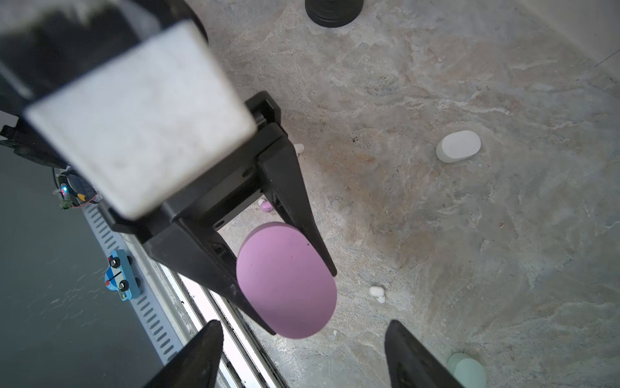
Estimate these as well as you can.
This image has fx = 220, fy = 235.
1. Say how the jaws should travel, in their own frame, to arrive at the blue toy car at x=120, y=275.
Left: 29.4 cm, down: 16.4 cm, forward: 20.4 cm
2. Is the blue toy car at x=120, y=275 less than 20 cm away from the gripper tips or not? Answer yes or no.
No
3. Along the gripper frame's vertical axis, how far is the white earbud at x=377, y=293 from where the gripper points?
Down: 16.8 cm
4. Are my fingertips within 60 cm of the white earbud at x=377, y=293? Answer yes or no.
Yes
